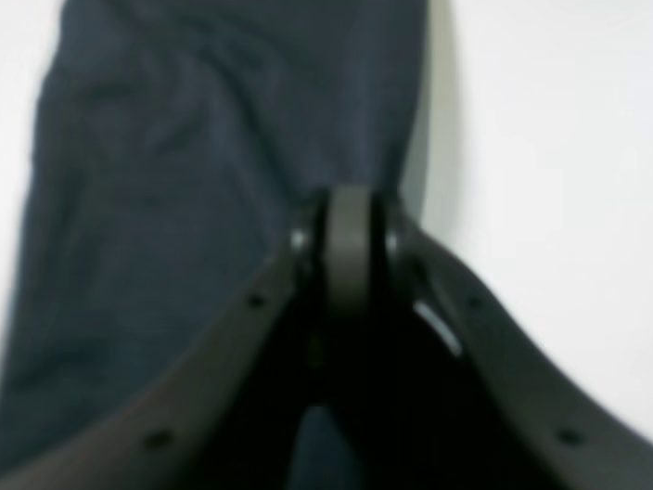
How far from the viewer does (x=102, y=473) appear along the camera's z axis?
2.06 inches

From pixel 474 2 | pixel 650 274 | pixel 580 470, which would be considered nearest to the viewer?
pixel 580 470

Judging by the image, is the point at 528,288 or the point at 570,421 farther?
the point at 528,288

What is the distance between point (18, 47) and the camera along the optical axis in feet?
0.672

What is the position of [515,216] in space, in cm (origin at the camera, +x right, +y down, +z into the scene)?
(5.4, -0.8, 14.1)

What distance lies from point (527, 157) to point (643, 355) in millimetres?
64

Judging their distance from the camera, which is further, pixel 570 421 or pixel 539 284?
pixel 539 284

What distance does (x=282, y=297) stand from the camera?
0.087 m

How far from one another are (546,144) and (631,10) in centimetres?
6.4

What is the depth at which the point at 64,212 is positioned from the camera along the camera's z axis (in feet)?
0.535

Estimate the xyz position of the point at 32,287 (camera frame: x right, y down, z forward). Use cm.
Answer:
(-8.4, 1.2, 15.4)

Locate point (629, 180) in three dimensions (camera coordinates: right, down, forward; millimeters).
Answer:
(88, -19, 141)

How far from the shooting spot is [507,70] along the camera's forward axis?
16.4 centimetres

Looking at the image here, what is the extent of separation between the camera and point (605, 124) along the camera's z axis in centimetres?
15.0

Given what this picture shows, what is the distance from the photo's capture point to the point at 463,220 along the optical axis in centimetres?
14.3

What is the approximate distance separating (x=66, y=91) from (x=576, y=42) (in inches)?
6.94

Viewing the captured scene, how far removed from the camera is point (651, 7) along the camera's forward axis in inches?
6.56

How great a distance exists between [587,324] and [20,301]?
0.157 metres

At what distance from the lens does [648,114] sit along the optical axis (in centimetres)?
15.0

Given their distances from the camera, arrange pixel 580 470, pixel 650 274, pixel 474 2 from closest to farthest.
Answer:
pixel 580 470
pixel 650 274
pixel 474 2

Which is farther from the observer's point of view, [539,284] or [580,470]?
[539,284]

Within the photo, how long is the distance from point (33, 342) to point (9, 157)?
7.1 cm

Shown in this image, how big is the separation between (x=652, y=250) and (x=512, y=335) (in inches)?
3.38
